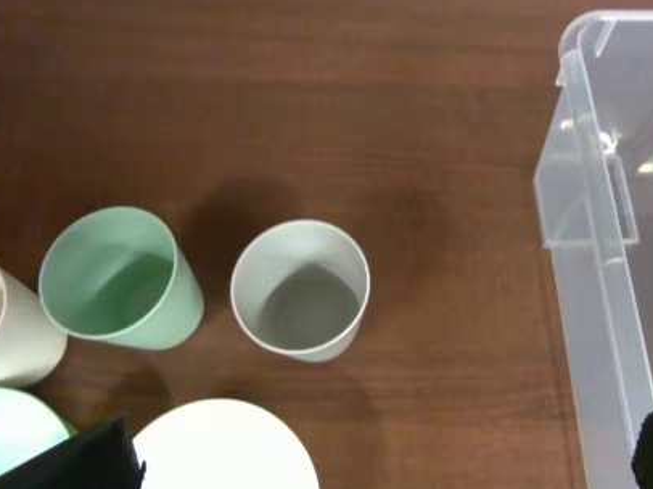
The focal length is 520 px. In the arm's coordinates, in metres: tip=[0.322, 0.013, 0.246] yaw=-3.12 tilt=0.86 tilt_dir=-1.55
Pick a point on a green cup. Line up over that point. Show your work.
Green cup: pixel (121, 291)
Spot straight below the gripper: (387, 470)
Error right in the image ≈ -0.184 m
Error up in the image ≈ 0.111 m
Image right, in the arm's axes = (cos(yaw), sin(yaw)) = (cos(-3.12), sin(-3.12)) = (-1.000, -0.022)
Image up, in the arm's axes = (-sin(yaw), cos(yaw)) = (0.022, -1.000)
Move = error right × image right + error up × image up = -0.184 × (-1.000, -0.022) + 0.111 × (0.022, -1.000) = (0.186, -0.107) m
Goal = tip + move = (0.322, 0.013) + (0.186, -0.107) = (0.508, -0.094) m
Length of the move = √(0.186² + (-0.107)²) = 0.215 m
Lined up to begin with (within 0.02 m)? 0.215 ≥ 0.02, so no
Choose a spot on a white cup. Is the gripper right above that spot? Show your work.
White cup: pixel (299, 287)
Spot straight below the gripper: (387, 470)
Error right in the image ≈ -0.064 m
Error up in the image ≈ 0.121 m
Image right, in the arm's axes = (cos(yaw), sin(yaw)) = (cos(-3.12), sin(-3.12)) = (-1.000, -0.022)
Image up, in the arm's axes = (-sin(yaw), cos(yaw)) = (0.022, -1.000)
Move = error right × image right + error up × image up = -0.064 × (-1.000, -0.022) + 0.121 × (0.022, -1.000) = (0.067, -0.120) m
Goal = tip + move = (0.322, 0.013) + (0.067, -0.120) = (0.389, -0.107) m
Length of the move = √(0.067² + (-0.120)²) = 0.137 m
Lined up (within 0.02 m)? 0.137 ≥ 0.02, so no
